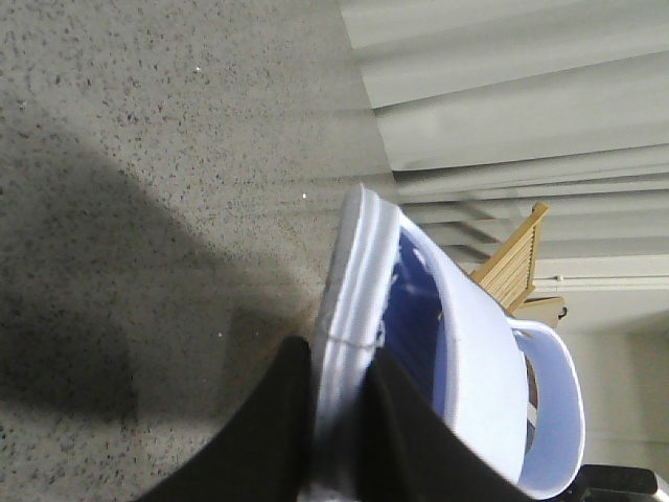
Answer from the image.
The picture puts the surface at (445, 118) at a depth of 84.2cm.
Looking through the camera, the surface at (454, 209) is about 112.7cm away.
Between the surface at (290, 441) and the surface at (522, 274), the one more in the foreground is the surface at (290, 441).
